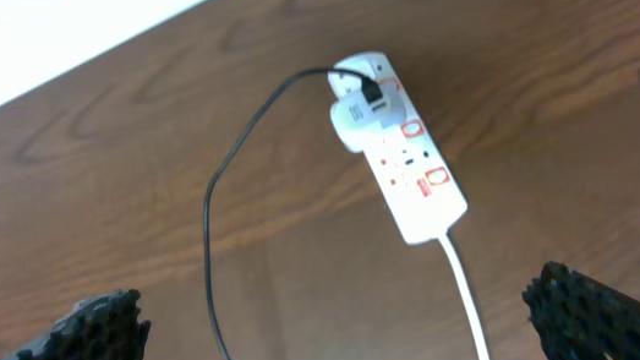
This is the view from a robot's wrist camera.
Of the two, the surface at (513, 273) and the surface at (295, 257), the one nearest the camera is the surface at (513, 273).
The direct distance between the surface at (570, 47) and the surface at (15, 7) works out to sixty-four centimetres.
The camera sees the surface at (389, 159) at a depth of thirty-nine centimetres.
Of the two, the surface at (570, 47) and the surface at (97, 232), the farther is the surface at (97, 232).
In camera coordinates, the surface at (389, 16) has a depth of forty-six centimetres.
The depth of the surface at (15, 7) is forty-seven centimetres.
